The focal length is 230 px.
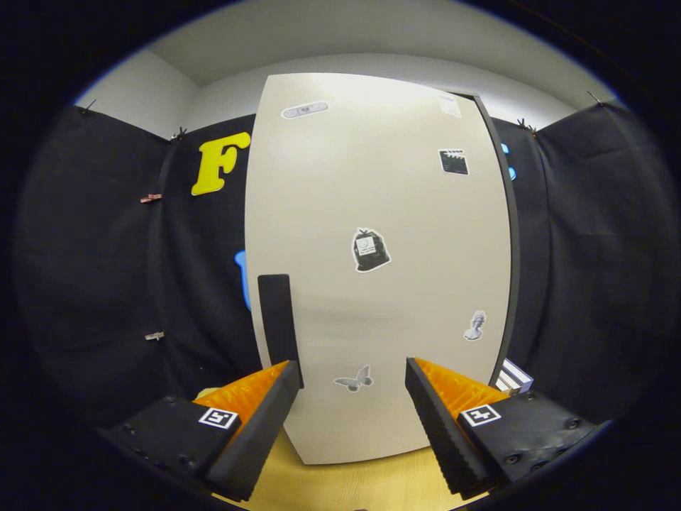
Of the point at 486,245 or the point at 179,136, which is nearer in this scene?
the point at 486,245

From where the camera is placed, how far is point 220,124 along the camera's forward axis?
83.2 centimetres

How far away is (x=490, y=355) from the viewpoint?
0.936 feet

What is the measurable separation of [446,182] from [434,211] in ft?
0.185

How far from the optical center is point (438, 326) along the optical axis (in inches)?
11.45

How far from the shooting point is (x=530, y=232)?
0.754 meters

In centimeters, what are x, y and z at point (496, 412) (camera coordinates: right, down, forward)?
(6.2, 7.2, 5.5)

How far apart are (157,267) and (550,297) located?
178.7 cm

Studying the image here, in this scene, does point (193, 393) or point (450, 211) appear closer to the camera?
point (450, 211)

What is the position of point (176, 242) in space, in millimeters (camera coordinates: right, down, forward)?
(-722, -74, 837)

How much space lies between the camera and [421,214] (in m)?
0.289

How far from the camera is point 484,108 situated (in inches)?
11.01

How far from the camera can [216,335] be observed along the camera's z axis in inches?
32.91

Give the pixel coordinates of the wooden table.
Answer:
(354, 482)

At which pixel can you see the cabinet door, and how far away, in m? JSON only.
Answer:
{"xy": [382, 213], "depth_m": 0.289}

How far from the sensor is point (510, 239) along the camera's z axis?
0.280 metres

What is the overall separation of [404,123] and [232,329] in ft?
3.119

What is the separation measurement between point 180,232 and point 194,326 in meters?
0.471
